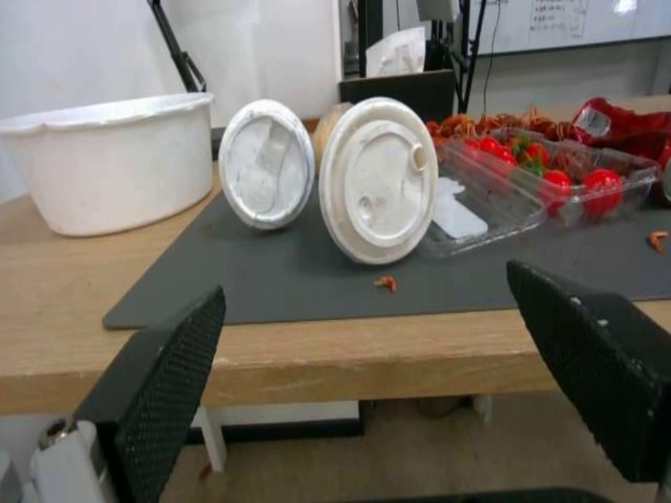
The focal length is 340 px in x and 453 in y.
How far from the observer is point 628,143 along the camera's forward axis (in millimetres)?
314

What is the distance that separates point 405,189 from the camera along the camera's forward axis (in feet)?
0.769

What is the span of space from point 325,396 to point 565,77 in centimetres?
313.2

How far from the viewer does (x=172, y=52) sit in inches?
25.01

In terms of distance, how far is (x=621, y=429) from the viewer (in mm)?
70

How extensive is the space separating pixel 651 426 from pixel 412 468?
103.8 cm

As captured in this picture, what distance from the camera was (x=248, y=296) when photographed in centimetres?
24.1

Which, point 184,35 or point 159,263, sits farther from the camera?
point 184,35

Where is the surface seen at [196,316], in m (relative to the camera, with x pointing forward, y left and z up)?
(0.097, 0.039, -0.013)

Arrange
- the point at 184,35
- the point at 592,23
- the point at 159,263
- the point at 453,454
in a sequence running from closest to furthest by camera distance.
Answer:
the point at 159,263 → the point at 184,35 → the point at 453,454 → the point at 592,23

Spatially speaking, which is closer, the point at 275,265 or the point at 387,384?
the point at 387,384

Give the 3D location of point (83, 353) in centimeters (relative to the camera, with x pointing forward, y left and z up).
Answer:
(21.5, 15.9, -4.7)

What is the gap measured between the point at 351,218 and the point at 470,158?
198mm

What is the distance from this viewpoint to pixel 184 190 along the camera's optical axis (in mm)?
396

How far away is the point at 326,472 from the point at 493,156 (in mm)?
883

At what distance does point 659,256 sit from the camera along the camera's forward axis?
0.222 meters

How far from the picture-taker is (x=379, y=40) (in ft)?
2.772

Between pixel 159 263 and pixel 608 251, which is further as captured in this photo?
pixel 159 263

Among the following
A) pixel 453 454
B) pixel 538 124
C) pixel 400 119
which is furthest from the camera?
pixel 453 454

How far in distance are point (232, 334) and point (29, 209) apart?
0.439m

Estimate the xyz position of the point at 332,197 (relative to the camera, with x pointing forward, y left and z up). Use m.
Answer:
(0.228, 0.001, 0.029)

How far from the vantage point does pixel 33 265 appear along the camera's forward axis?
32.9cm

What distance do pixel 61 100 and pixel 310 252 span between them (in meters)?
0.819
